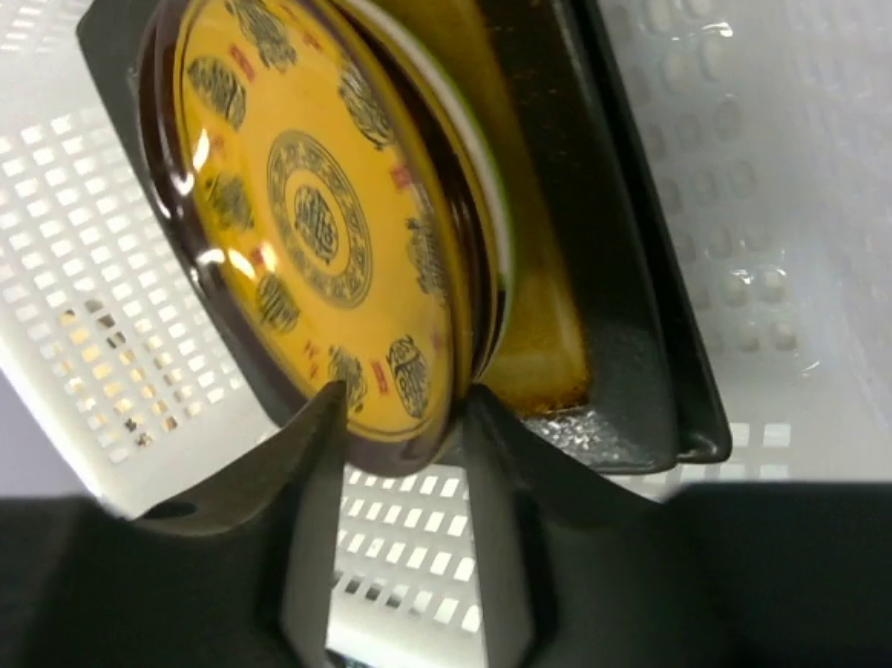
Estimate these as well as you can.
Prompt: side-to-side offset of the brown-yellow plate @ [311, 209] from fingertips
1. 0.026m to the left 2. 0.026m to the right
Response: 1. 0.026m to the left

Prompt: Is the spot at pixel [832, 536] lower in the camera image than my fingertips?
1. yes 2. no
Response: 1. yes

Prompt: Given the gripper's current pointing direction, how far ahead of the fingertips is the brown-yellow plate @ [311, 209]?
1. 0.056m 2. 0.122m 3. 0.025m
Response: 1. 0.056m

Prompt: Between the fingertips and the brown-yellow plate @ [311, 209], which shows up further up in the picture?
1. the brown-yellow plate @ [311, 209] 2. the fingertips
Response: 1. the brown-yellow plate @ [311, 209]

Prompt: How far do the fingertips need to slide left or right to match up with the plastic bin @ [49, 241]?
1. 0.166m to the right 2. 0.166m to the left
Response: 2. 0.166m to the left

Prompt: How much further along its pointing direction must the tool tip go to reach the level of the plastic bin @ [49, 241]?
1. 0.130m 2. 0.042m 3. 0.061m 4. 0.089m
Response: 1. 0.130m

